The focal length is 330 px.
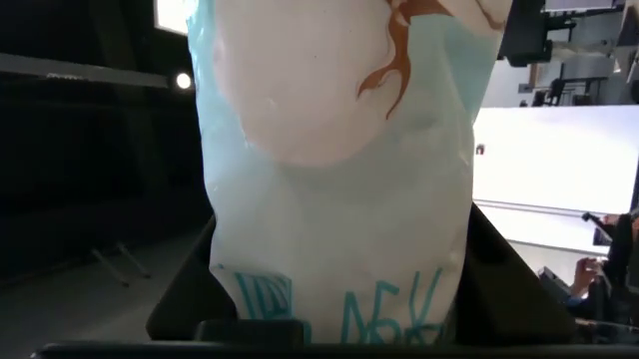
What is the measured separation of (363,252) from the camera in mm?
70

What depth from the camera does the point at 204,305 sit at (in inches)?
2.91

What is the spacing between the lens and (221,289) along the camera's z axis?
7.8 centimetres
